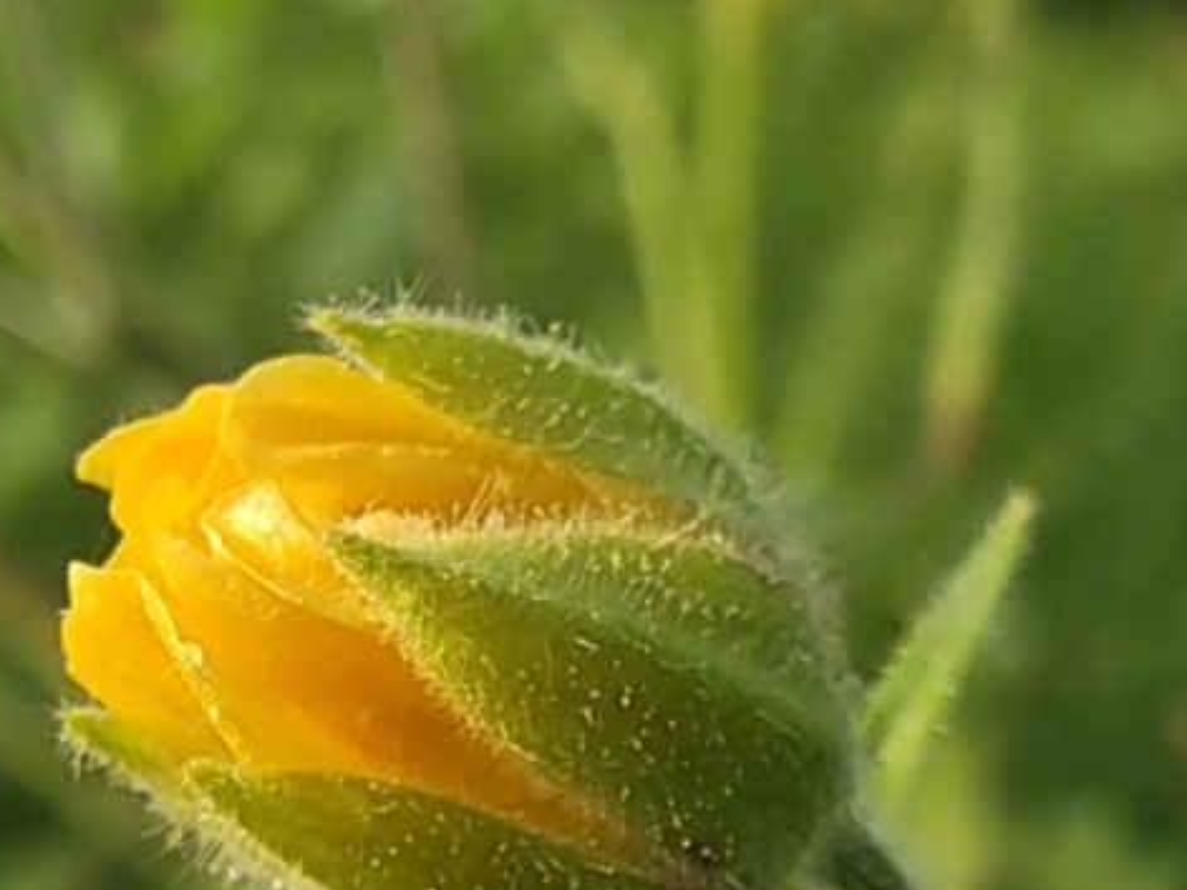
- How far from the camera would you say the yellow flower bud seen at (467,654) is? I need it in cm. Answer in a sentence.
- Seen from the camera, the yellow flower bud seen at (467,654) lies at a depth of 8.0 centimeters.
